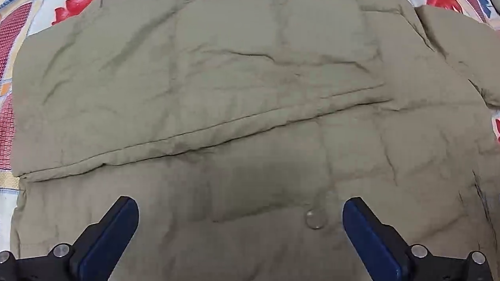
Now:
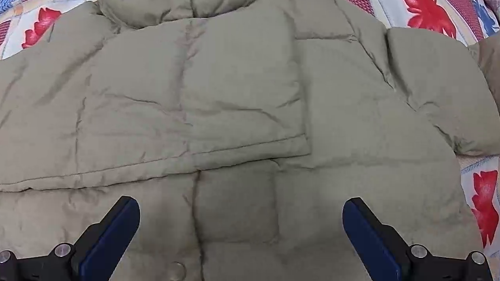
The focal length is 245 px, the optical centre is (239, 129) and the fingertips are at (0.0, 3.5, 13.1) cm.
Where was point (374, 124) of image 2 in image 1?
[429, 76]
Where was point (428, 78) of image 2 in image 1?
[455, 44]
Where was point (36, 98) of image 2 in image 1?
[103, 62]
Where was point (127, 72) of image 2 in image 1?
[222, 30]
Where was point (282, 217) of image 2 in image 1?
[391, 150]
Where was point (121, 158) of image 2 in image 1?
[238, 110]
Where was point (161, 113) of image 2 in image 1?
[274, 66]
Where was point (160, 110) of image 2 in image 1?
[272, 63]
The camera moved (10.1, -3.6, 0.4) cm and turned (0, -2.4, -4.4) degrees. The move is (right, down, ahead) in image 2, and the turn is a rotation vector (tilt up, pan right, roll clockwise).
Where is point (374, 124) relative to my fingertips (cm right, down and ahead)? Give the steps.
Match in image 1: (429, 76)
Lens distortion: too large to triangulate
Estimated depth ~ 18.8 cm
Right of the camera ~ 11.6 cm
Down from the camera ~ -0.4 cm
From the fingertips = (right, down, depth) - fingertips = (11.6, -0.4, 18.8) - (0.0, 3.5, 13.1) = (11.6, -3.9, 5.7) cm
If I closed now, would that point be between the fingertips? no
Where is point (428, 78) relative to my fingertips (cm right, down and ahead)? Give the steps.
Match in image 1: (455, 44)
Lens distortion: too large to triangulate
Estimated depth ~ 19.6 cm
Right of the camera ~ 19.8 cm
Down from the camera ~ -5.3 cm
From the fingertips = (right, down, depth) - fingertips = (19.8, -5.3, 19.6) - (0.0, 3.5, 13.1) = (19.8, -8.8, 6.5) cm
If I closed now, would that point be between the fingertips? no
